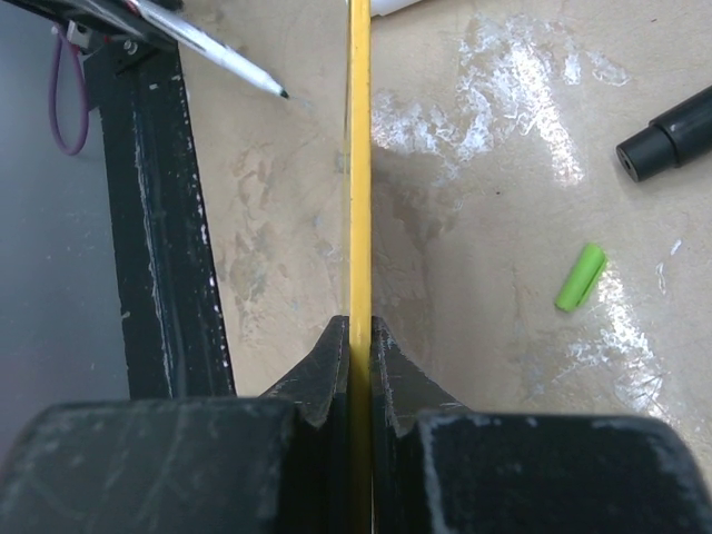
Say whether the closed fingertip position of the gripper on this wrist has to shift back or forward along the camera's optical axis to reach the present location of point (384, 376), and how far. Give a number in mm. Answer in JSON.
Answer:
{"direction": "back", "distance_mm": 58}

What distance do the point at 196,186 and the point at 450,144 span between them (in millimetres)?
233

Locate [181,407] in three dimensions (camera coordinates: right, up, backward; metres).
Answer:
(-0.014, -0.010, -0.033)

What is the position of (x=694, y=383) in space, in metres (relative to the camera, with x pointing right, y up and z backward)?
(0.179, -0.059, -0.234)

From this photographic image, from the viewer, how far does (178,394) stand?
0.373 meters

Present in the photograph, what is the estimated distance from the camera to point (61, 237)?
460mm

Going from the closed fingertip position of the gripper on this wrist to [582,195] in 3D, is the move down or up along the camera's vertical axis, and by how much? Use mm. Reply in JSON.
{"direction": "up", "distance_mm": 66}

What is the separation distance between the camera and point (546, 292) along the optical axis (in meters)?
0.269

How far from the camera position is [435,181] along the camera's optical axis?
0.307 metres

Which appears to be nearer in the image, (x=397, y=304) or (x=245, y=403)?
(x=245, y=403)

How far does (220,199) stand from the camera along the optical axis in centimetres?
38.7

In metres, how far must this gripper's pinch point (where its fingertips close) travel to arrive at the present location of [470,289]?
0.157

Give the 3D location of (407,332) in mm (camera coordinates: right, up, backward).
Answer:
(30, -40, -303)

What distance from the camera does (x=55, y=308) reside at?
45.1cm

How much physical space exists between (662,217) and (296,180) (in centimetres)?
25.4

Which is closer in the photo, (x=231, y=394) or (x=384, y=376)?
(x=384, y=376)

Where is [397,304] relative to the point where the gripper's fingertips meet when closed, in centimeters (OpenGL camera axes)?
(2.4, -0.3, -15.9)

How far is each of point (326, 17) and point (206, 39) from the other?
0.719ft

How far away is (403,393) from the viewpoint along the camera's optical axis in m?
0.082

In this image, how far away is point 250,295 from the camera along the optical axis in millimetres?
361

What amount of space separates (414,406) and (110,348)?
421 millimetres

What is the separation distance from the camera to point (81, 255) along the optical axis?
0.445m

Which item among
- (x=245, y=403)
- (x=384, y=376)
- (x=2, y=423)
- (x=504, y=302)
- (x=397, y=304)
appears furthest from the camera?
(x=2, y=423)

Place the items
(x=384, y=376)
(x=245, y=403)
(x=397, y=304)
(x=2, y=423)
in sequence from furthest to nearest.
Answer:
(x=2, y=423) > (x=397, y=304) > (x=384, y=376) > (x=245, y=403)

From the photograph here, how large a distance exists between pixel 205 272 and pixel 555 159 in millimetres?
289

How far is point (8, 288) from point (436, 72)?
1.682 feet
